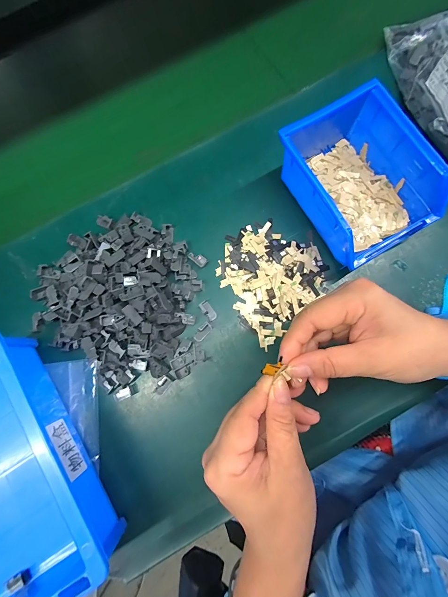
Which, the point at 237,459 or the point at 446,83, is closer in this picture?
the point at 237,459

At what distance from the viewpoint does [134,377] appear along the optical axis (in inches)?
11.33

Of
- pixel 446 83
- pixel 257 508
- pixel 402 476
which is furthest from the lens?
pixel 446 83

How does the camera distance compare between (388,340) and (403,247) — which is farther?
(403,247)

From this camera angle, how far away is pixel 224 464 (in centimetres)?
16.9

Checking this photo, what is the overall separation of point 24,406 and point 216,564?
0.692ft

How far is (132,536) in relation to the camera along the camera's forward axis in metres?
0.275

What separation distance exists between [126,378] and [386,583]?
0.819 ft

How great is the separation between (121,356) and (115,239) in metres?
0.123

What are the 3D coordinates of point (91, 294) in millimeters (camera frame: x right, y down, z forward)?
(-127, -5, 274)

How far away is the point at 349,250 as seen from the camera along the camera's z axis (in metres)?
0.246

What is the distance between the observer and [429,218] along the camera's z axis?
0.263m

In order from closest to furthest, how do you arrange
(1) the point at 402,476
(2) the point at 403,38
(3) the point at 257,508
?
(3) the point at 257,508
(1) the point at 402,476
(2) the point at 403,38

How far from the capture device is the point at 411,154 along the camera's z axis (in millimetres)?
251

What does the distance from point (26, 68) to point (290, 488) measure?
3.399 ft

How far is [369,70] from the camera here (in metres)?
0.337

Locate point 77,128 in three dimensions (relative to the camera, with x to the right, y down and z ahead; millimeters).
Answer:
(-326, -378, 625)

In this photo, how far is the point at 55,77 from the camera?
2.494 ft

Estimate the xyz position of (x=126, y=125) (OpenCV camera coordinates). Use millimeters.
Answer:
(-217, -384, 619)

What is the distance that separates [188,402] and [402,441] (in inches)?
9.24

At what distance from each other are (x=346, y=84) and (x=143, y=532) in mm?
549

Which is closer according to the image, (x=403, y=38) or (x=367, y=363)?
(x=367, y=363)

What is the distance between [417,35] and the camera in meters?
0.311
